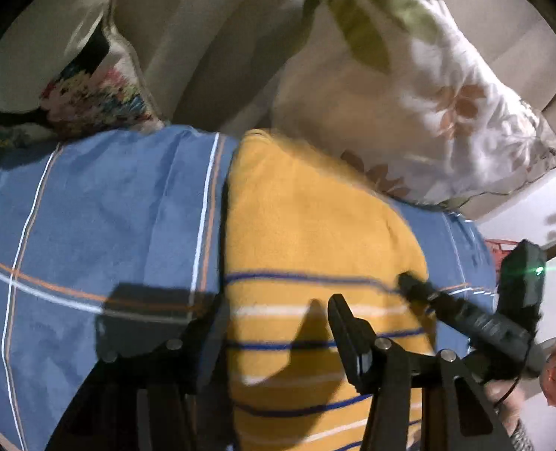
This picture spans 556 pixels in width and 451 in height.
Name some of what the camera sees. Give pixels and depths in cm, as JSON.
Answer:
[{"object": "yellow striped garment", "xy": [318, 248], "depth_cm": 14.6}, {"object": "floral pillow", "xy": [411, 110], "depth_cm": 16.6}, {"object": "blue checked bedsheet", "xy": [105, 218], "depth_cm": 15.3}]

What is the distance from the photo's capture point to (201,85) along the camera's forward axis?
21.3 centimetres

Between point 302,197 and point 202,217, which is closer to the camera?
point 302,197

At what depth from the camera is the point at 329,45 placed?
132mm

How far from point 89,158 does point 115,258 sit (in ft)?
0.365

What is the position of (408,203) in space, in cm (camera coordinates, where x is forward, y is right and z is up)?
(34.2, 21.9, 3.9)

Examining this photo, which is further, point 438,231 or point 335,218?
point 438,231

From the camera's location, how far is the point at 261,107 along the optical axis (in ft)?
0.805

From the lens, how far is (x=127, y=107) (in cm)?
18.0

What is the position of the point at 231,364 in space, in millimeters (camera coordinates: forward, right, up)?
(115, -28, -82)

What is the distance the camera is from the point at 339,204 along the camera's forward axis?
0.176 metres

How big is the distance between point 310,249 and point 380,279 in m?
0.062

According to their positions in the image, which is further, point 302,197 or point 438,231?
point 438,231

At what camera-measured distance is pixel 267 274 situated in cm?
13.1

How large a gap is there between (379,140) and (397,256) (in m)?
0.126

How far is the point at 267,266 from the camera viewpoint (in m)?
0.132

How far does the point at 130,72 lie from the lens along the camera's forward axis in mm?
150

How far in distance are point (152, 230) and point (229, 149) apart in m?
0.119
